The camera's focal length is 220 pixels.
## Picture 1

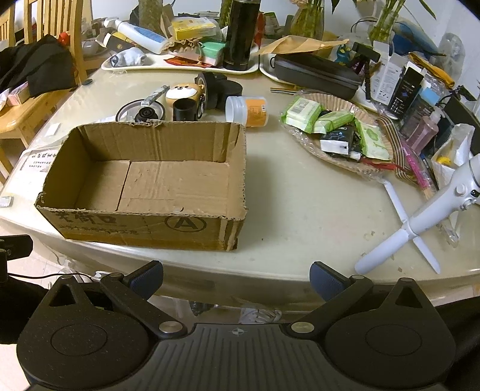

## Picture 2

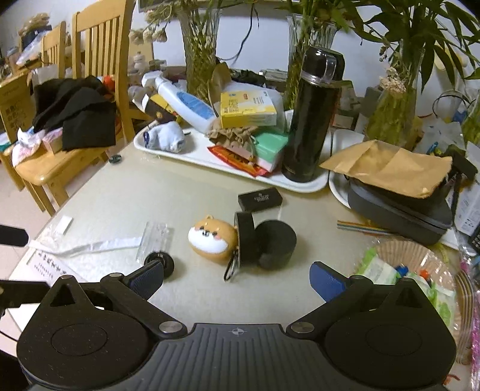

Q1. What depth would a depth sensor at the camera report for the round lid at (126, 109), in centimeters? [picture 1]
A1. 34.7 cm

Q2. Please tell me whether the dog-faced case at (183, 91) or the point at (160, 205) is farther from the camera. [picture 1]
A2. The dog-faced case at (183, 91)

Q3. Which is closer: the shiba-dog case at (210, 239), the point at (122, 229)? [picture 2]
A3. The shiba-dog case at (210, 239)

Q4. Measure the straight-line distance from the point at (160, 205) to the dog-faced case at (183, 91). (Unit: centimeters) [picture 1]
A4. 20.7 cm

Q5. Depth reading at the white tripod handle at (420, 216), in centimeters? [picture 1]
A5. 23.9 cm

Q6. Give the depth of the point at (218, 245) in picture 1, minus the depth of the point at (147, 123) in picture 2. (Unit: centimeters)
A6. -70.9 cm

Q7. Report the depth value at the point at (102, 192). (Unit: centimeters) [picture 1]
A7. 26.4 cm

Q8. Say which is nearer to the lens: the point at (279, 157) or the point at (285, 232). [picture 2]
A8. The point at (285, 232)

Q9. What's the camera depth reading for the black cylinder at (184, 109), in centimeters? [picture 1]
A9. 31.0 cm

